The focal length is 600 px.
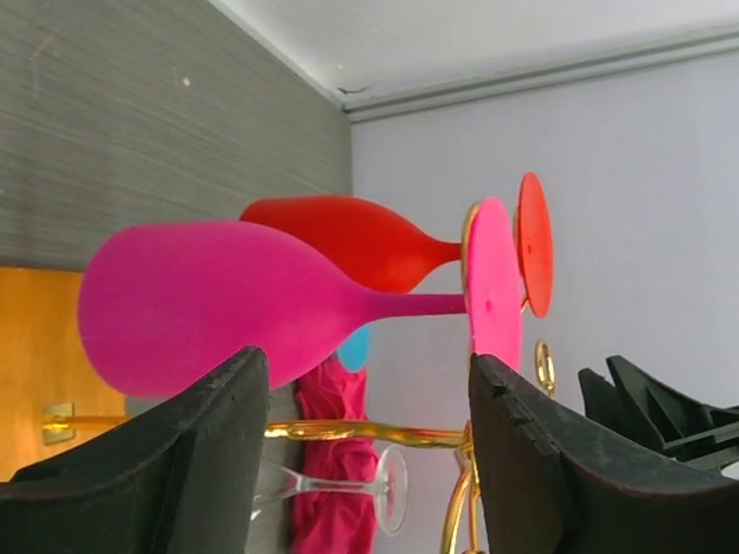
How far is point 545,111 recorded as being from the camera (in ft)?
2.884

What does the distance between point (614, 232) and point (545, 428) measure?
0.802m

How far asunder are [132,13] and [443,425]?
0.662 meters

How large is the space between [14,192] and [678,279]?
755mm

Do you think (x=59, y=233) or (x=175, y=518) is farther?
(x=59, y=233)

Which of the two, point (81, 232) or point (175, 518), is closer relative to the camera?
point (175, 518)

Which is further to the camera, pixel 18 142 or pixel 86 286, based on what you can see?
pixel 18 142

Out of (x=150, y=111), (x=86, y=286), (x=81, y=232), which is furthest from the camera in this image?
(x=150, y=111)

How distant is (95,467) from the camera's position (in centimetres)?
7.3

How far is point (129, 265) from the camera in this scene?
24.6 centimetres

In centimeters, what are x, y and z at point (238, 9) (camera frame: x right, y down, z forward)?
(-15.0, -30.6, 68.8)

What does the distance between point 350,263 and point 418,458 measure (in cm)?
64.8

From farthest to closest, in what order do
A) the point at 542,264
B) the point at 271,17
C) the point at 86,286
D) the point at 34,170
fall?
the point at 271,17 > the point at 34,170 > the point at 542,264 > the point at 86,286

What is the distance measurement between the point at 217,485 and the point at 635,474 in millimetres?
67

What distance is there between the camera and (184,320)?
0.769 feet

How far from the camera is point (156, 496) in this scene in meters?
0.074

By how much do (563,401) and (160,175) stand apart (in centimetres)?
59.8

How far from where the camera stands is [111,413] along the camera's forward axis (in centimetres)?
45.5

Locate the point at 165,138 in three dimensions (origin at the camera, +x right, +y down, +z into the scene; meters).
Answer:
(-0.191, -0.130, 0.565)

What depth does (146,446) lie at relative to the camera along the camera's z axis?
8.4cm

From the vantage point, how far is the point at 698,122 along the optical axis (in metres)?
0.797

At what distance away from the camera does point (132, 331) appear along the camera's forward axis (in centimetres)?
24.0

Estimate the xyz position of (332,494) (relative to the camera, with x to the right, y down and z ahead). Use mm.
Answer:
(-43, 253, 692)
